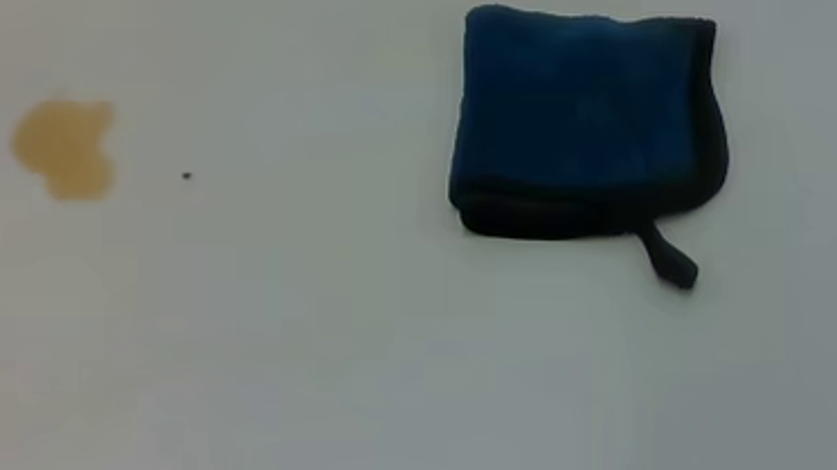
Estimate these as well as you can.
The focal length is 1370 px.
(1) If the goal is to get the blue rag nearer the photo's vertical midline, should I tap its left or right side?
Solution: right
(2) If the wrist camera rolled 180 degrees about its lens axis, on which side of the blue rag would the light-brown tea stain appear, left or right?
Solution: right
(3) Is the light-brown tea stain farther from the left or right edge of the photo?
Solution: right
